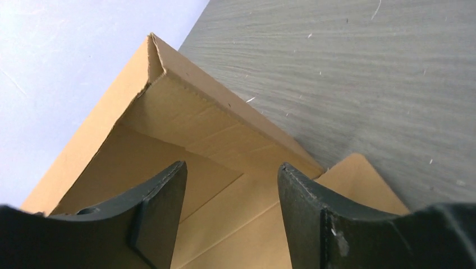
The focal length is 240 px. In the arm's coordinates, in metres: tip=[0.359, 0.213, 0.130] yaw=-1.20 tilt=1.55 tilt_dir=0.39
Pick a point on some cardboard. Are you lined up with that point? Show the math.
Cardboard: at (167, 117)
Where the gripper would land, going straight down: (312, 217)
Offset right in the picture: about -0.014 m
Offset up in the picture: about 0.021 m
Picture right, in the arm's axes = (cos(yaw), sin(yaw)) = (cos(-1.20), sin(-1.20)) = (0.362, -0.932)
Picture up, in the arm's axes = (-sin(yaw), cos(yaw)) = (0.932, 0.362)
Move = offset right * picture right + offset up * picture up = -0.014 * (0.362, -0.932) + 0.021 * (0.932, 0.362) = (0.015, 0.021) m
Target = tip + move = (0.359, 0.213) + (0.015, 0.021) = (0.374, 0.234) m
Distance to move = sqrt(0.015^2 + 0.021^2) = 0.026 m
Lined up (within 0.02 m)? 0.026 >= 0.02, so no
